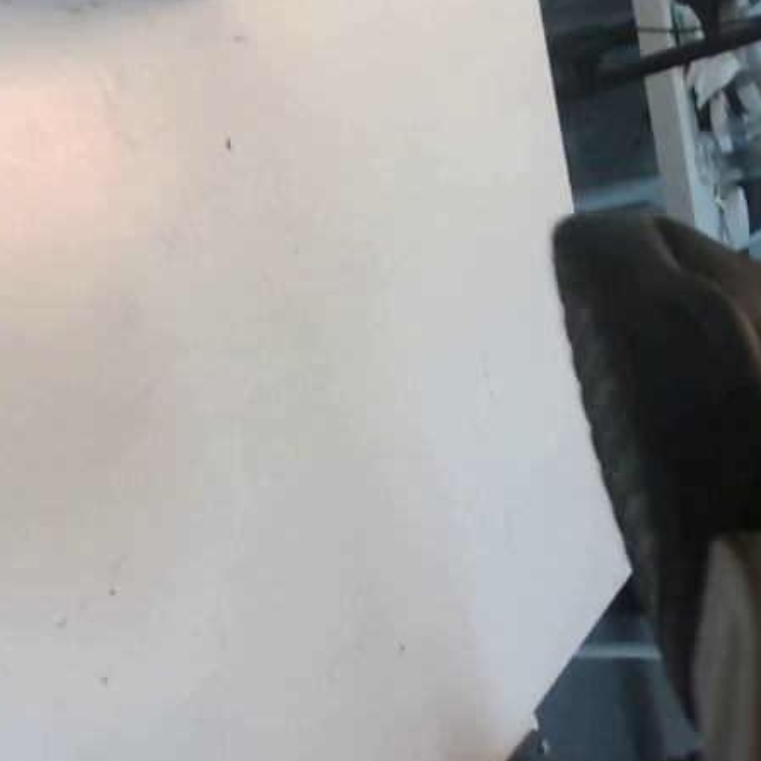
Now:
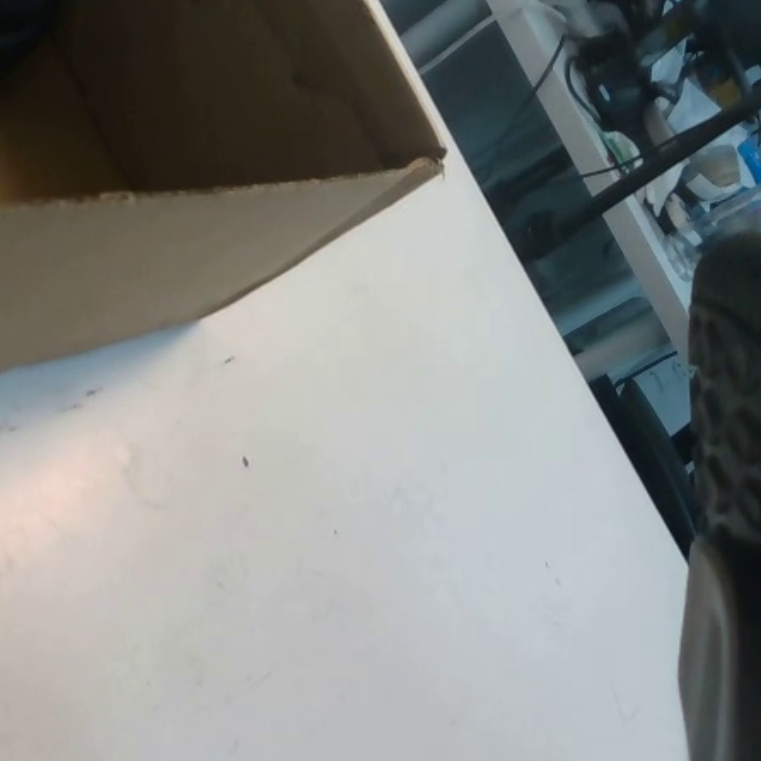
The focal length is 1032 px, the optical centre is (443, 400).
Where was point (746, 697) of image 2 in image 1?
on the gripper
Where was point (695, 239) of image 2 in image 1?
[726, 145]
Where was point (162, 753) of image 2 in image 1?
[75, 367]
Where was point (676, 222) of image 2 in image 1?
[714, 122]
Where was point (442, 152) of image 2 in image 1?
out of view
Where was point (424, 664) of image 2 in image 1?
[344, 404]
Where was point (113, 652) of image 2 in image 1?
[51, 257]
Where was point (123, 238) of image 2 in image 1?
out of view
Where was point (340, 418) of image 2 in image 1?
[333, 148]
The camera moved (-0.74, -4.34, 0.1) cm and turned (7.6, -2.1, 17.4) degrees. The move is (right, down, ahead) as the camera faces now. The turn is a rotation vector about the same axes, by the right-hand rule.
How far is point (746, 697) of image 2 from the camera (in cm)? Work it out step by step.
Match in image 1: it moves with the camera, so can't triangulate
Depth ~ 7.7 cm
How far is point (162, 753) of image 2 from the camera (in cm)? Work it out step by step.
Match in image 1: (75, 367)
Lens distortion: small
Corrected for the turn = (75, 367) rotated by (-7.6, 2.1, -17.4) degrees = (140, 608)
Disparity in y = 608 - 753 = -145 px
Pixels from centre = 608 - 400 = 208 px
Depth = (focal length * move down - pixels from centre * move ahead) / disparity = (1032 * (-4.34) - 208 * 0.1) / (-145) = (-4478.88 - 20.8) / (-145) = -4499.68 / (-145) = 31.0 cm
